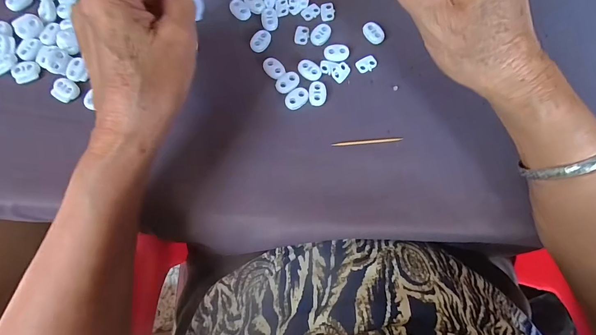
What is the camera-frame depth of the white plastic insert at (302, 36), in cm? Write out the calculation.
Opposite edges: (301, 26), (301, 45)
Real size across the line of sight ≈ 1.8 cm
Size in pixels = 45 - 26 = 19 px
Focal length ≈ 310 px
Depth = focal length * real size / size in pixels = 310 * 1.8 / 19 = 29.4 cm
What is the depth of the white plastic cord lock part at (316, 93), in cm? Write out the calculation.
Opposite edges: (317, 81), (317, 106)
Real size across the line of sight ≈ 2.2 cm
Size in pixels = 106 - 81 = 25 px
Depth = focal length * real size / size in pixels = 310 * 2.2 / 25 = 27.3 cm
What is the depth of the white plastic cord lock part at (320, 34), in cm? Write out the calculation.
Opposite edges: (320, 24), (320, 45)
Real size across the line of sight ≈ 2.0 cm
Size in pixels = 45 - 24 = 21 px
Depth = focal length * real size / size in pixels = 310 * 2.0 / 21 = 29.5 cm
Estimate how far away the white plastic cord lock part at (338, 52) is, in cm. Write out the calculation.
Opposite edges: (323, 53), (349, 53)
Real size across the line of sight ≈ 2.4 cm
Size in pixels = 349 - 323 = 26 px
Depth = focal length * real size / size in pixels = 310 * 2.4 / 26 = 28.6 cm
